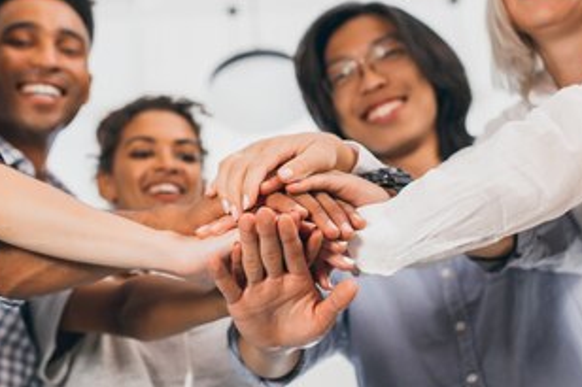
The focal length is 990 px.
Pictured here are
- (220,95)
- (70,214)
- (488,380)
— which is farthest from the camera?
(220,95)

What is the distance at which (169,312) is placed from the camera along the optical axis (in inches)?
65.8

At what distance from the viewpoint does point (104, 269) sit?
4.34 feet

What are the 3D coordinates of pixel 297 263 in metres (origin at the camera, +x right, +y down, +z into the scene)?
(0.01, 0.10, 1.44)

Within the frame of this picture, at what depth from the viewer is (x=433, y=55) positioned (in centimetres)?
201

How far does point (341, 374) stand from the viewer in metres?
6.46

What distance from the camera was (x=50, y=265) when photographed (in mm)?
1290

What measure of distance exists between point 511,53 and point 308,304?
2.22 feet

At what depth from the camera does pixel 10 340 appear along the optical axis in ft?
5.47

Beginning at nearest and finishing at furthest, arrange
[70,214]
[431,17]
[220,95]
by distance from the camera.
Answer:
[70,214] → [220,95] → [431,17]

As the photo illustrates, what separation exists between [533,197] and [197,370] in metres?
0.79

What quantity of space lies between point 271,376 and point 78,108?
821 millimetres

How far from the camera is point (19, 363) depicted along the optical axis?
1.68 metres

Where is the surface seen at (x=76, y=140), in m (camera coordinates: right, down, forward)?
(-1.10, -0.27, 5.08)

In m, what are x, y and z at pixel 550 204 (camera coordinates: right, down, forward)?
(0.34, 0.01, 1.30)

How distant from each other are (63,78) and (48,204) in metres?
0.85

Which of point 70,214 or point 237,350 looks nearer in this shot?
point 70,214

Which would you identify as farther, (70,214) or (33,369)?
(33,369)

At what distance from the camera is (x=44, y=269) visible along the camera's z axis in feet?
4.24

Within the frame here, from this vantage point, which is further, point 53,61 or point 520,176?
point 53,61

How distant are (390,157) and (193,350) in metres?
0.53

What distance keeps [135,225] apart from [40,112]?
0.76 meters

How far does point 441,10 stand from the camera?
186 inches
